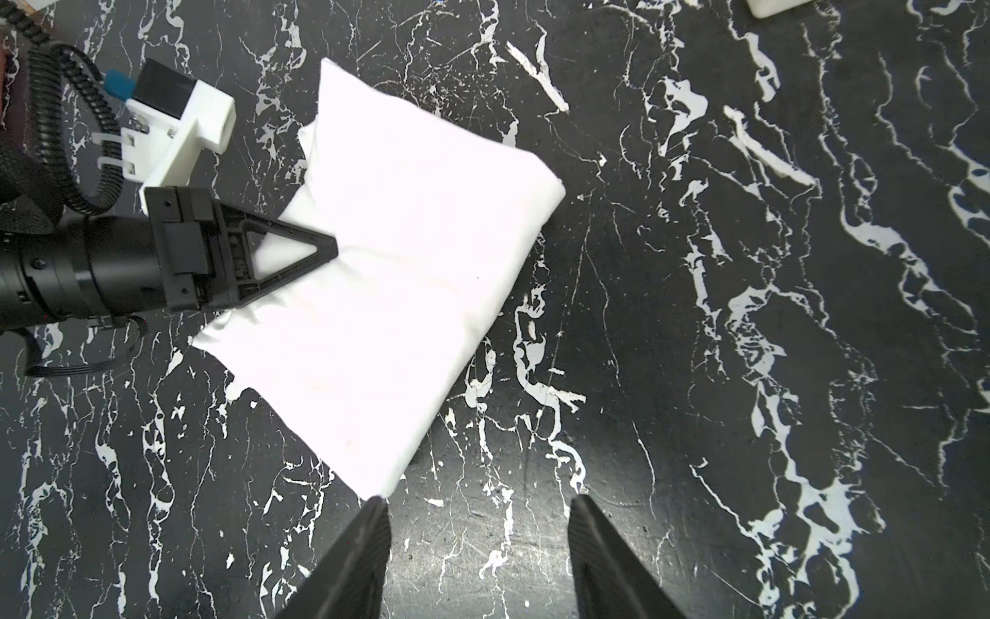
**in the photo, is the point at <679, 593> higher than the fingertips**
no

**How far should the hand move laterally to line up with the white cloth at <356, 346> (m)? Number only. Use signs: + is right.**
-0.095

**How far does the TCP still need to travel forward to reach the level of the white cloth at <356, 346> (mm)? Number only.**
159

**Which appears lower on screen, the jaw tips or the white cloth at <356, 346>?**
the jaw tips

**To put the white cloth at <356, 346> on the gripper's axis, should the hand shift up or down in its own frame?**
down

